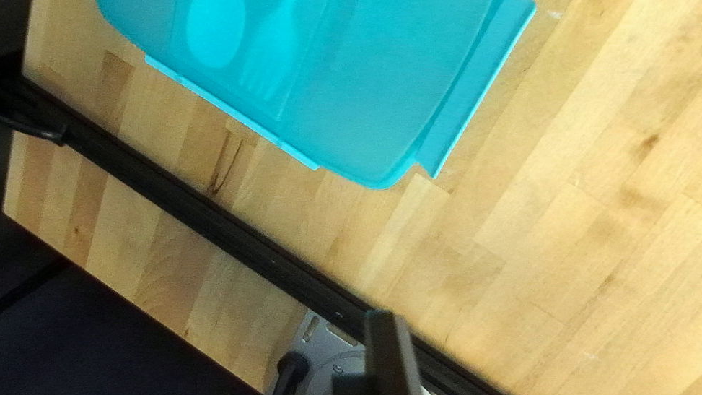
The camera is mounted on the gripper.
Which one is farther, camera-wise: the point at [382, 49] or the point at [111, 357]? point at [111, 357]
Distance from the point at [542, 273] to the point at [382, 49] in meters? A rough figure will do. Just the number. 0.20
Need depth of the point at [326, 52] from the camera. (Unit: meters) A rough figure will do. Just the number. 0.43
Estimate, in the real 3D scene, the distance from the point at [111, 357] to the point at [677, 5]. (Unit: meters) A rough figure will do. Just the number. 0.88
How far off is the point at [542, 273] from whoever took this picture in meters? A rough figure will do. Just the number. 0.51
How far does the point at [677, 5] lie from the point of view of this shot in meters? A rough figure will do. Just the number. 0.42
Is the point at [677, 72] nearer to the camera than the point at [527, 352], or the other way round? point at [677, 72]
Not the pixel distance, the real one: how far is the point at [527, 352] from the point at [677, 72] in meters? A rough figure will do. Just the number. 0.22
